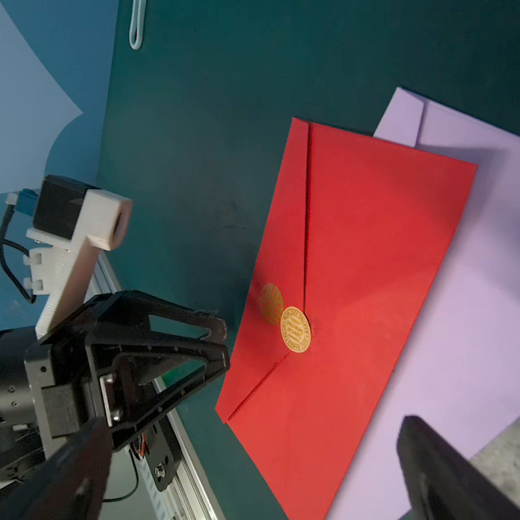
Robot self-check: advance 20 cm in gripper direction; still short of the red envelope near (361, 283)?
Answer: no
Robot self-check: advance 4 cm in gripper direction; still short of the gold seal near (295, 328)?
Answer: yes
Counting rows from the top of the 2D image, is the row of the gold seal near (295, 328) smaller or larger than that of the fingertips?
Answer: smaller
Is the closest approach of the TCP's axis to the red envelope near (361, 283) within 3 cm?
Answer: no
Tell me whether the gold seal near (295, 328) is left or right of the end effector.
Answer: right
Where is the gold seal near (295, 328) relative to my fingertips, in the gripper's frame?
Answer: 2.9 cm right, 4.4 cm down and 10.3 cm forward
